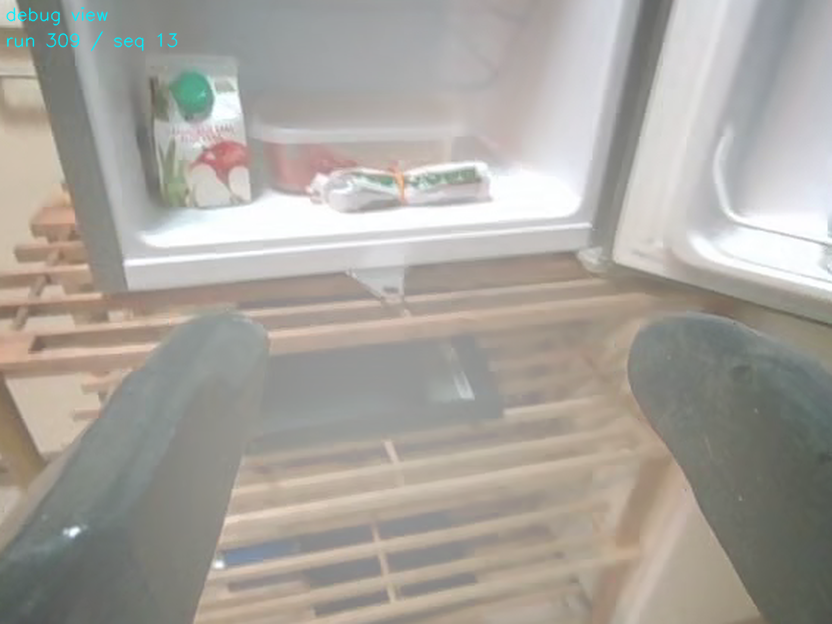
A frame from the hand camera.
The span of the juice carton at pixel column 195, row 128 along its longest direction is 11.4 centimeters.
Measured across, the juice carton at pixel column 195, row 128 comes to 6.7 centimeters.
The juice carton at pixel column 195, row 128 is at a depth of 43.8 centimeters.
